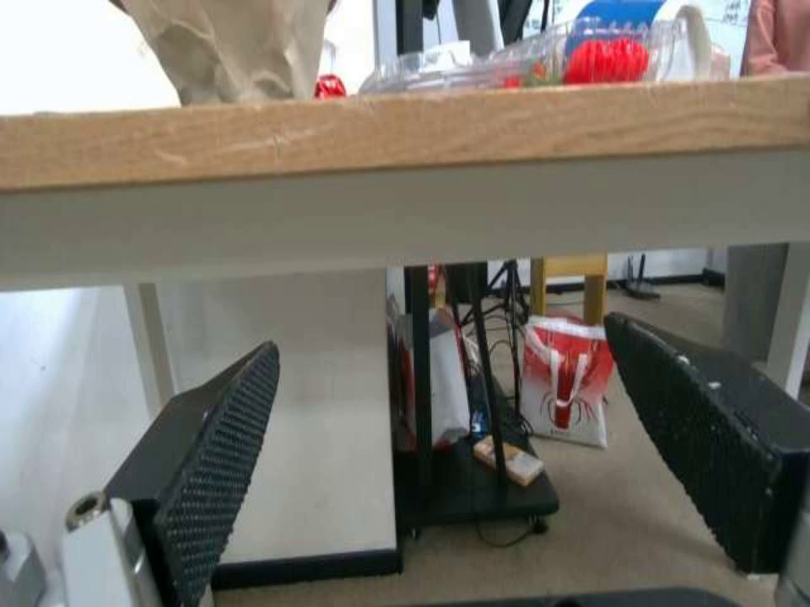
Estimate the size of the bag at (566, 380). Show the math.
True size ≈ 26.1 cm
Edges: (522, 377), (606, 384)
Size in the image = sqrt((606 - 522)^2 + (384 - 377)^2) = 84 px
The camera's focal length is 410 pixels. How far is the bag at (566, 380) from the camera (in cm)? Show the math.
Depth = focal length * true size / size in the image = 410 * 26.1 / 84 = 127.4 cm
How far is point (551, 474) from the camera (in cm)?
126.4
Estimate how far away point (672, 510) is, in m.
1.111
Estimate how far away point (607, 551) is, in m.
1.003
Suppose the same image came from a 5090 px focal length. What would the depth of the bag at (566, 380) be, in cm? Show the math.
Depth = focal length * true size / size in the image = 5090 * 26.1 / 84 = 1581.5 cm
